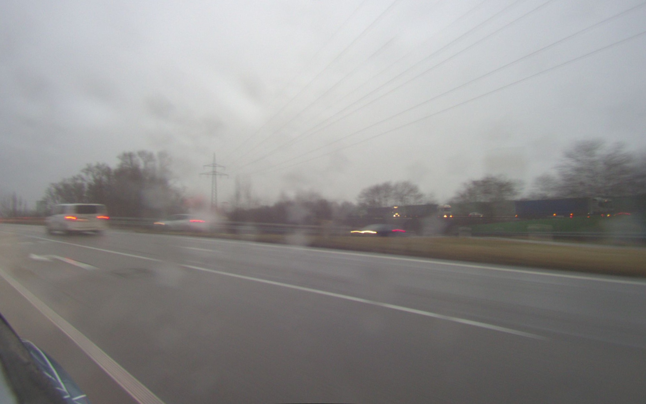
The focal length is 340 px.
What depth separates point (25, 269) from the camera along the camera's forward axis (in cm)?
872

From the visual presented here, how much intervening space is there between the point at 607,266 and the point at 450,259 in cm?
325

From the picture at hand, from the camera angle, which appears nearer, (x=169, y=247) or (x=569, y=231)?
(x=169, y=247)

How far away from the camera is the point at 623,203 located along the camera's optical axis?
25270 mm

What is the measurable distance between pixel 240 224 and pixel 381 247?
26959 mm

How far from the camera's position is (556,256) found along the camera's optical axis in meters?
8.58

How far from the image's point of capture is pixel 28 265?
31.6 feet

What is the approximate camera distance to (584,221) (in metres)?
25.1

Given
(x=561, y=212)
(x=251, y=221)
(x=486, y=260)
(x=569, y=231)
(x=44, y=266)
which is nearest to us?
(x=486, y=260)

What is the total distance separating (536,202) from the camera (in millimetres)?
67295

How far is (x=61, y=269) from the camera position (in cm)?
860

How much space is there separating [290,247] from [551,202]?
2723 inches

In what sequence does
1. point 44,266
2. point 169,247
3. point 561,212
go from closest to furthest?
point 44,266 → point 169,247 → point 561,212

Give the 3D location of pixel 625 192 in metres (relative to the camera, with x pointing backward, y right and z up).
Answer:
(-24.17, 22.12, 0.60)

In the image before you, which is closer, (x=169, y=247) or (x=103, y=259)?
(x=103, y=259)

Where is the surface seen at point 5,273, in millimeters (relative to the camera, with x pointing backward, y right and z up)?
(-8066, -7508, -1705)

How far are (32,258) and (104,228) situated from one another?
28.0 feet

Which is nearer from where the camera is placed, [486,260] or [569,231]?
[486,260]

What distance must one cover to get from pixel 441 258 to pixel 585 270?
3.15 metres

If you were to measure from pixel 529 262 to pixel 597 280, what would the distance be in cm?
181

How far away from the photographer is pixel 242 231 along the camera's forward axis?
3189 cm

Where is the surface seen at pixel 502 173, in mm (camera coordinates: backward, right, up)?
(-8852, 4864, 709)

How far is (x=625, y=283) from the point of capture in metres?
6.38
